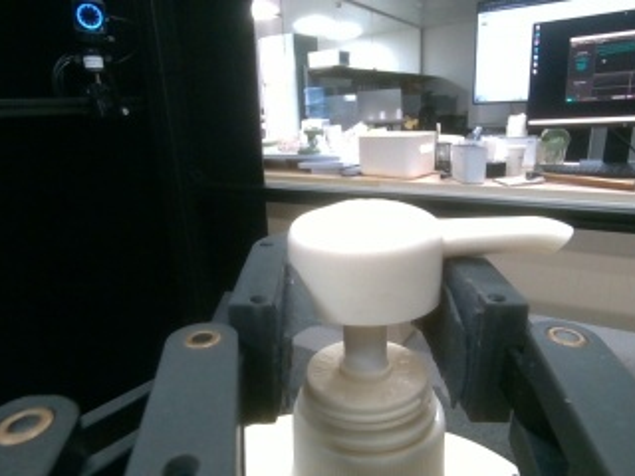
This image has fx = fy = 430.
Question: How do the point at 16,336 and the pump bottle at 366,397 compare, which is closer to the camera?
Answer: pump bottle at 366,397

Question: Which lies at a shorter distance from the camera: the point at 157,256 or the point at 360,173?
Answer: point at 157,256

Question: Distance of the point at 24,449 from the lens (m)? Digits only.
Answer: 0.05

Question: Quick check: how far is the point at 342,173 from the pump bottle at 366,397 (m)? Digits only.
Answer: 1.55

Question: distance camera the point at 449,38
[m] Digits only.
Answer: 4.42

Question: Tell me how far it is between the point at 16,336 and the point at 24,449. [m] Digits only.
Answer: 1.26

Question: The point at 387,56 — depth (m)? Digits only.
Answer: 4.76

